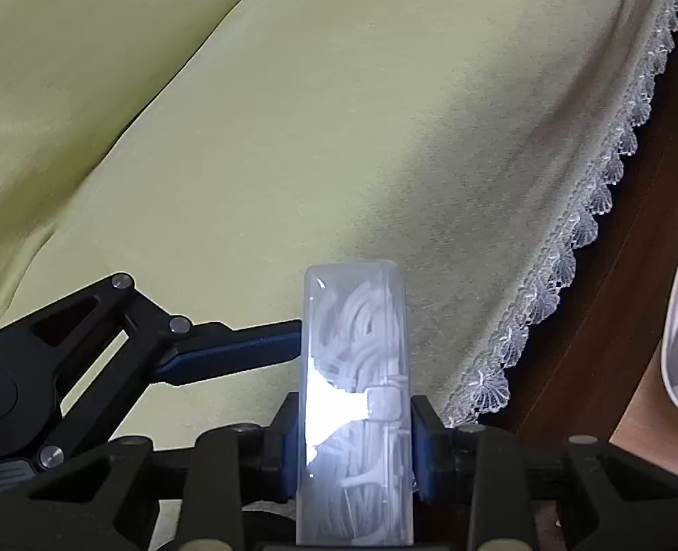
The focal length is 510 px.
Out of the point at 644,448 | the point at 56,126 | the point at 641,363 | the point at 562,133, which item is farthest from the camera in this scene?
the point at 56,126

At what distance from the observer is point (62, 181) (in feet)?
2.488

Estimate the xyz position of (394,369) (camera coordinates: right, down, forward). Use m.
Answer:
(0.013, 0.022, 0.118)

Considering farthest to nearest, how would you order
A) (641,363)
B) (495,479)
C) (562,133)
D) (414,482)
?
(641,363)
(562,133)
(414,482)
(495,479)

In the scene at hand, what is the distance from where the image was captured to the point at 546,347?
24.99 inches

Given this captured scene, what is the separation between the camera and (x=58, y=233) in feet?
2.418

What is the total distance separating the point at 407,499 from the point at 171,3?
844mm

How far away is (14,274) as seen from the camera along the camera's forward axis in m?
0.719

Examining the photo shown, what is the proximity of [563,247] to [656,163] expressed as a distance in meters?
0.324

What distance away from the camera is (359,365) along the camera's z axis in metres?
0.119

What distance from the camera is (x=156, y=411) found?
1.149 ft

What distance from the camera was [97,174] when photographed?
0.768 metres

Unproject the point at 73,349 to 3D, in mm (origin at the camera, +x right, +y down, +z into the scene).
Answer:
(-83, 23, 144)

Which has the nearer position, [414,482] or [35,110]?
[414,482]

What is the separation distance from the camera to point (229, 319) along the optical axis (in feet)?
1.190

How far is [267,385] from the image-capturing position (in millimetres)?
338

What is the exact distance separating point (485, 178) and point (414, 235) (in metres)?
0.088

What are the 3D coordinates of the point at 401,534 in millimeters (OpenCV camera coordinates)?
(13, 57, 103)

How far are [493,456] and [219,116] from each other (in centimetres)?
54.1

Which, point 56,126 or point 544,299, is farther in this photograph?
point 56,126

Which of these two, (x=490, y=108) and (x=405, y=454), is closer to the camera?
(x=405, y=454)

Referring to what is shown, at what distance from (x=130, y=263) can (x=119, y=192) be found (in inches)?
7.29

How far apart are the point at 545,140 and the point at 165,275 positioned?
14.77 inches
